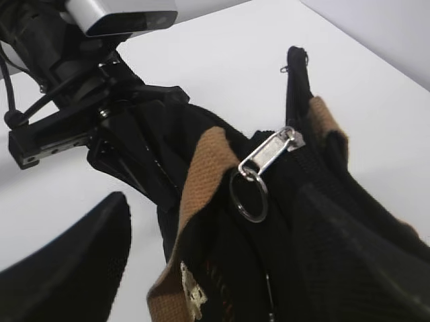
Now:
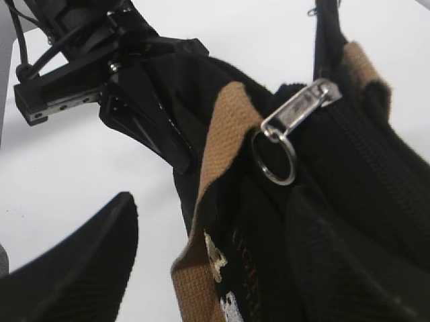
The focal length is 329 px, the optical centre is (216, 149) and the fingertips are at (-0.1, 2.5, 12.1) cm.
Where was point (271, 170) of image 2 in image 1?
[246, 208]
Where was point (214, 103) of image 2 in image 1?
[196, 143]
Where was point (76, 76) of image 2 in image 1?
[68, 122]
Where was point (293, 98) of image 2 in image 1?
[265, 142]
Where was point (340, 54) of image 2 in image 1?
[306, 106]
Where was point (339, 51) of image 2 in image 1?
[305, 104]
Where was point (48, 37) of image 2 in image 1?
[40, 85]
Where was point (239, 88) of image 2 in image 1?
[220, 133]
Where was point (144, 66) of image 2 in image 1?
[131, 112]
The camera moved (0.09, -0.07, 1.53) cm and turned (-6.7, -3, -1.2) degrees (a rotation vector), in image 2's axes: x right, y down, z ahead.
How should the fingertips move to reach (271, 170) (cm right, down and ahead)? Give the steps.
Same point in image 1: (246, 208)
Lens distortion: small
Without the rotation = (246, 208) rotated by (6.7, 3, 1.2) degrees = (262, 170)
Shift in x = 262 - 271 = -9 px, too small to triangulate
Depth ≈ 13.0 cm
Right of the camera = (x - centre x) * depth / focal length = (271 - 216) * 13.0 / 329 = 2.2 cm
Down from the camera = (y - centre y) * depth / focal length = (170 - 149) * 13.0 / 329 = 0.8 cm
From the fingertips = (right, down, depth) - fingertips = (2.2, 0.8, 13.0) - (-0.1, 2.5, 12.1) = (2.3, -1.7, 0.9) cm
Would closing now pinch that exact spot? maybe
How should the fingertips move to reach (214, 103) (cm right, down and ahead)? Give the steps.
Same point in image 1: (196, 143)
Lens distortion: small
Without the rotation = (196, 143) rotated by (6.7, 3, 1.2) degrees = (214, 104)
Shift in y = 104 - 103 = 1 px, too small to triangulate
Depth ≈ 14.6 cm
Right of the camera = (x - centre x) * depth / focal length = (214 - 216) * 14.6 / 329 = -0.1 cm
Down from the camera = (y - centre y) * depth / focal length = (103 - 149) * 14.6 / 329 = -2.0 cm
From the fingertips = (right, down, depth) - fingertips = (-0.1, -2.0, 14.6) - (-0.1, 2.5, 12.1) = (0.0, -4.5, 2.5) cm
Would closing now pinch that exact spot? no
